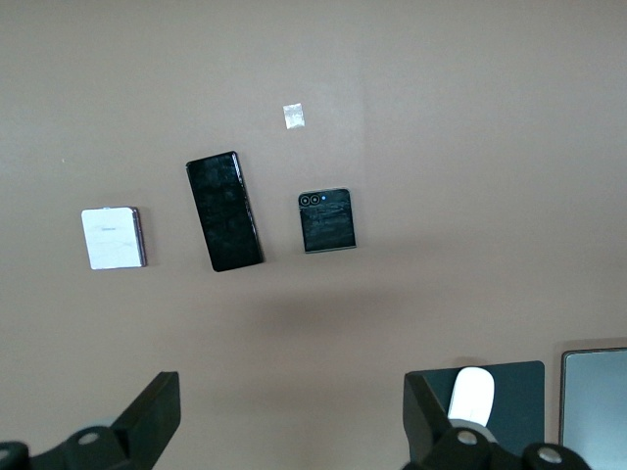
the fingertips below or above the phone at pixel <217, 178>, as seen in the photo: Below.
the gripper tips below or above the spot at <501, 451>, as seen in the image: Above.
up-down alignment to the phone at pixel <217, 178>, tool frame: 113 mm up.
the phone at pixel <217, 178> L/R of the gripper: Left.
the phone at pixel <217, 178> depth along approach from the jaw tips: 361 mm.
